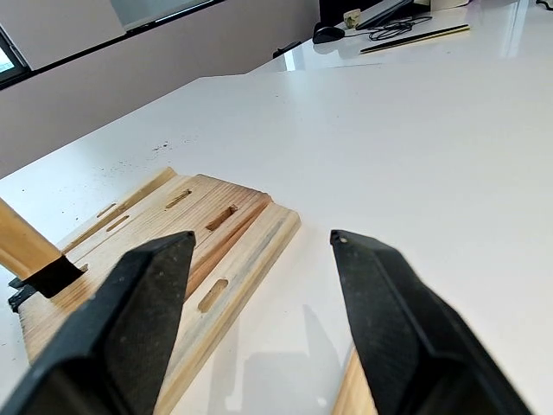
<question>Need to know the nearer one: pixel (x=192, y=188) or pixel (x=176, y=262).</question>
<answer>Pixel (x=176, y=262).</answer>
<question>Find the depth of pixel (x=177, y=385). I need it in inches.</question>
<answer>6 in.</answer>
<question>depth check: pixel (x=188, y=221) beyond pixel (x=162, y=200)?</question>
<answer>Nope.</answer>
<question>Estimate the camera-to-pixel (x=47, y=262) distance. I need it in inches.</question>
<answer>9 in.</answer>
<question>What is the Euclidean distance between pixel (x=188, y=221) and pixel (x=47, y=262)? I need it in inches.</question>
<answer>5 in.</answer>
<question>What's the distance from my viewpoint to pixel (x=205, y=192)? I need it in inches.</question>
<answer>11 in.</answer>
